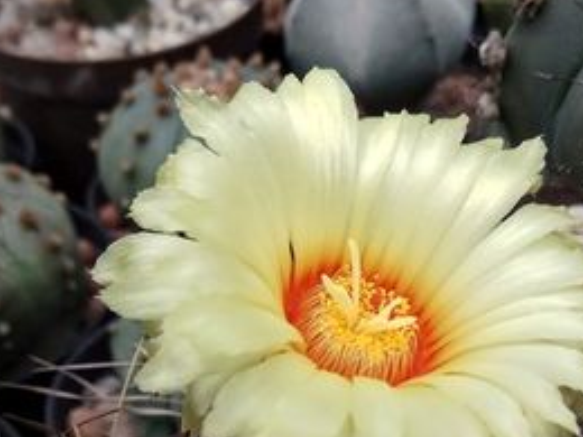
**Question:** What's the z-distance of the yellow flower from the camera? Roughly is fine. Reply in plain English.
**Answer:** The yellow flower lies at roughly 237 mm from the camera.

